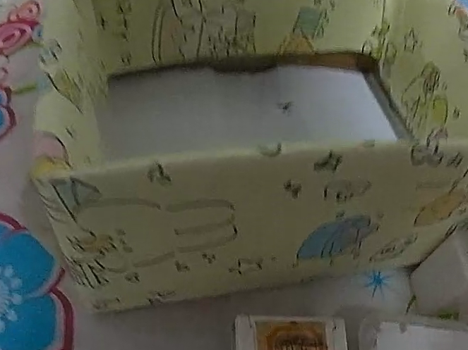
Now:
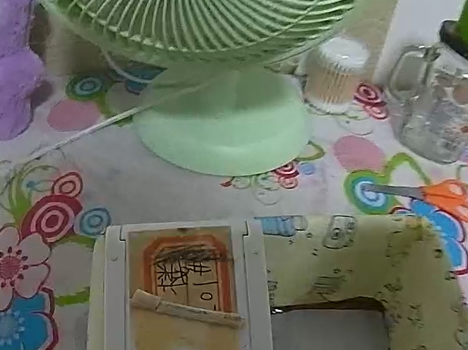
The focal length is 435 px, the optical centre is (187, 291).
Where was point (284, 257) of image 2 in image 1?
out of view
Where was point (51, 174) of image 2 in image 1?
[8, 9]
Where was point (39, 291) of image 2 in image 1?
out of view
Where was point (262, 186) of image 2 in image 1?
out of view
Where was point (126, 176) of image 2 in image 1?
out of view
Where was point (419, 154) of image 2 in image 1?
out of view
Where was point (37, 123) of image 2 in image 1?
out of view
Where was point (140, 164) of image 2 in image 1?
out of view
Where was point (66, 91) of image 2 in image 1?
out of view
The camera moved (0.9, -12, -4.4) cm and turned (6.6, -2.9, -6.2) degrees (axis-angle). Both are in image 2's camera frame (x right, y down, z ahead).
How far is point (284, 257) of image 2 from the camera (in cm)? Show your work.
In image 1: out of view, so can't triangulate
Depth by eye: about 24.6 cm
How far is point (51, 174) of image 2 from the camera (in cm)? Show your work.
In image 1: (8, 9)
Lens distortion: too large to triangulate
Depth by eye: about 37.7 cm
